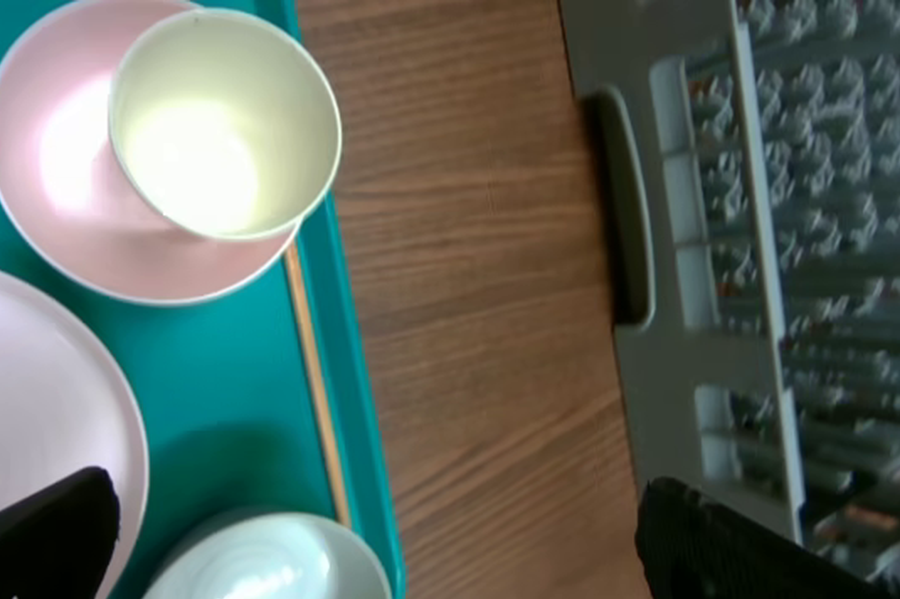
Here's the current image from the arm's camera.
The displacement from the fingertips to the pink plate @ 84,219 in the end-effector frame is 124 mm left, 4 mm up and 151 mm forward.
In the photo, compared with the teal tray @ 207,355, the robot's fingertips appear lower.
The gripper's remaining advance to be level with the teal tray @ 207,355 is 158 mm.
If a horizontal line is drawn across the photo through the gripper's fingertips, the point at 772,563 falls below it.
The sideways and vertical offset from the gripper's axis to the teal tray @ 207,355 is 84 mm left and 67 mm down.
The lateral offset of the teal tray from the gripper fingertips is 84 mm left.
